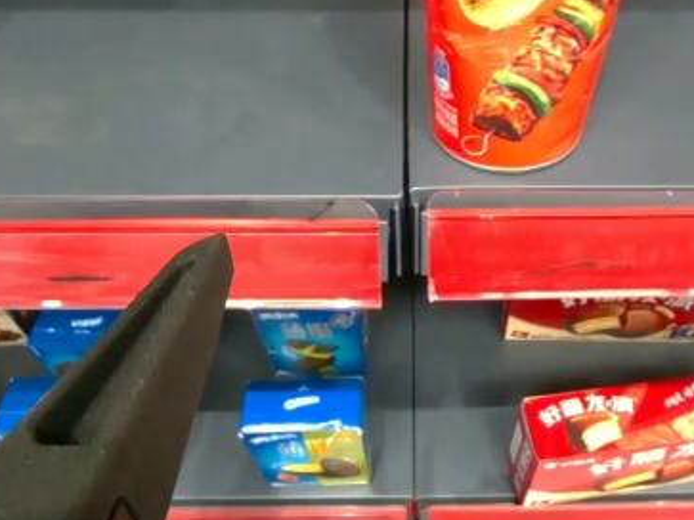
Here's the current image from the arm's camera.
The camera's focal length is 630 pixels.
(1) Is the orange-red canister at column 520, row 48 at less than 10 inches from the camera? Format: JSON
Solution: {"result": true}
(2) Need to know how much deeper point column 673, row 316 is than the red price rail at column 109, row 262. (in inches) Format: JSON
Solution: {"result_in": 11.9}
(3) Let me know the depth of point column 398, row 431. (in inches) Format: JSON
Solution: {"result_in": 23.1}
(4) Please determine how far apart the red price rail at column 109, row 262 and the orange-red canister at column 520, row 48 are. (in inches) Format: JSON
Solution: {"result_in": 7.2}
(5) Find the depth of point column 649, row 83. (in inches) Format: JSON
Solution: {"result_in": 10.9}
